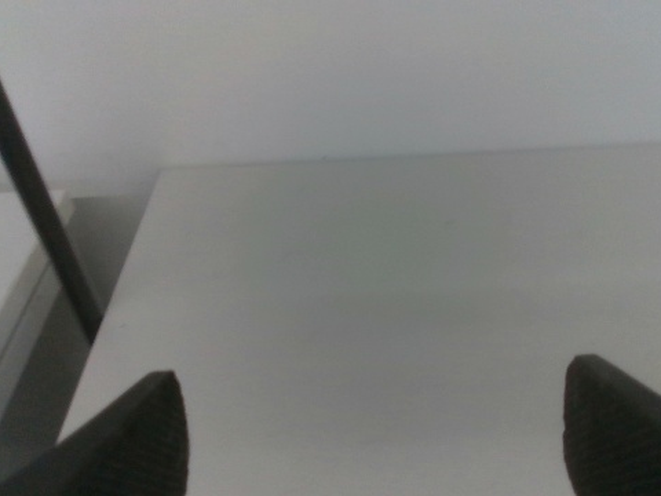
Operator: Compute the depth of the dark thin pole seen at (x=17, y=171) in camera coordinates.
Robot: About 39.9 centimeters.
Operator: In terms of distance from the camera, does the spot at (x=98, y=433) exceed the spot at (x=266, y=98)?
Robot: nope
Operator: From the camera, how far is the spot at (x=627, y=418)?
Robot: Around 9.3 centimeters.
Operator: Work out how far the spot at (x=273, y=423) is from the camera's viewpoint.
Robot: Maybe 40.4 centimeters.
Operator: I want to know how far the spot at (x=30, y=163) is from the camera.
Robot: 40.2 centimeters from the camera.
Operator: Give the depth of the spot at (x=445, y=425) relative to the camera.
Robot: 39.1 centimeters from the camera.
